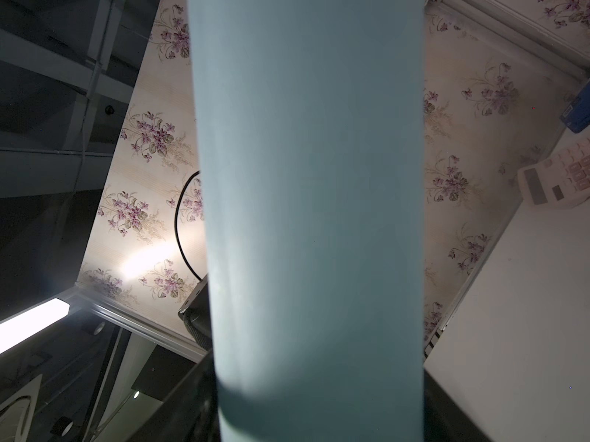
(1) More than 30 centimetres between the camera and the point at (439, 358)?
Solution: yes
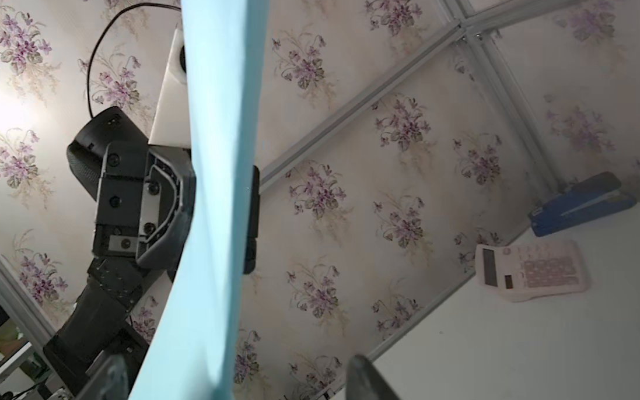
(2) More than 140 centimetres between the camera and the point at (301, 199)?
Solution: no
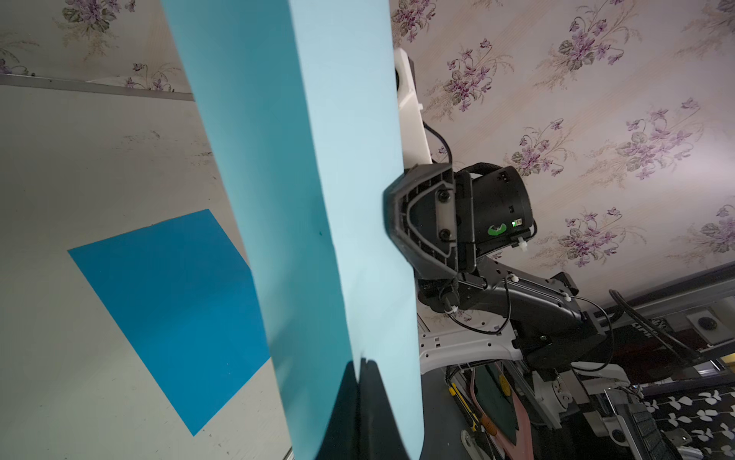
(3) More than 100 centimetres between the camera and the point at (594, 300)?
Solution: no
